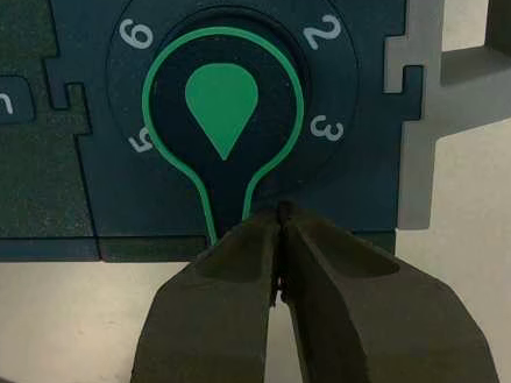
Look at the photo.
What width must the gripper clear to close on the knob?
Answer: 41 millimetres.
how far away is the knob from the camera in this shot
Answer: 126 millimetres.
